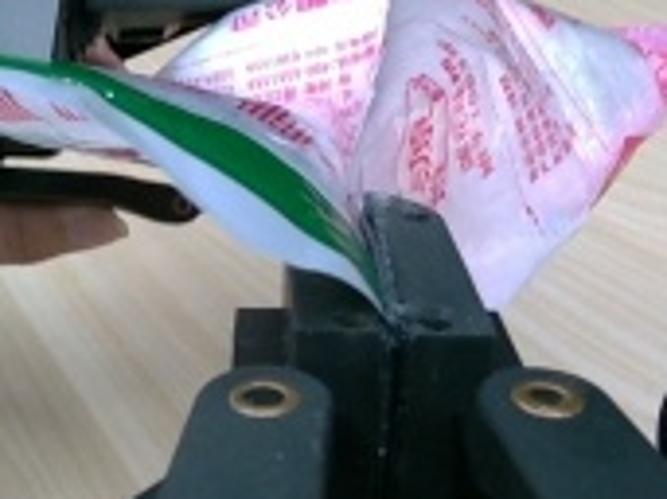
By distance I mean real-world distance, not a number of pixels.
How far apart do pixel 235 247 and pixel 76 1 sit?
202 millimetres

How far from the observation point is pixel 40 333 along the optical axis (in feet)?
1.22

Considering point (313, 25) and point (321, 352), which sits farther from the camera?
point (313, 25)

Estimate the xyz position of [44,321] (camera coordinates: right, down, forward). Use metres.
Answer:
(-0.131, 0.032, 0.377)

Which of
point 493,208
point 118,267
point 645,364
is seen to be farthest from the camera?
point 118,267

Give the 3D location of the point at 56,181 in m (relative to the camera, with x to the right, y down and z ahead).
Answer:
(-0.071, -0.017, 0.212)

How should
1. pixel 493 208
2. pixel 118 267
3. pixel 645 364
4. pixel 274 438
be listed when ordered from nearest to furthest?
pixel 274 438
pixel 493 208
pixel 645 364
pixel 118 267

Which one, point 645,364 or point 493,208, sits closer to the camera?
point 493,208

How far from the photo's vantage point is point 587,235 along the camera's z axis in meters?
0.38

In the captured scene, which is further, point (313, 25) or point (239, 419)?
point (313, 25)

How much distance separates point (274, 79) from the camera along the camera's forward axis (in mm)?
164

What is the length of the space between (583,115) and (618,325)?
7.28 inches

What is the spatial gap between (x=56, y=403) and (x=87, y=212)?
5.48 inches

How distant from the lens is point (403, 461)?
0.266 feet

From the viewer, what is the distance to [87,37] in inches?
8.48

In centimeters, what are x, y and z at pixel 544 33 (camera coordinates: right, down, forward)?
(4.1, -4.2, 16.6)

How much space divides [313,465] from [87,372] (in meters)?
0.30

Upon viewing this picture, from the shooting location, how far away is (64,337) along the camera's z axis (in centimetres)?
36.7

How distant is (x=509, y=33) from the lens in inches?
6.38

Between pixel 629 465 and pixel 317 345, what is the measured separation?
0.095 feet

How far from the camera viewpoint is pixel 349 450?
8.2 cm

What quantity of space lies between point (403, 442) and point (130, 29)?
17.5 cm

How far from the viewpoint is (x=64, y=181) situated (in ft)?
0.70
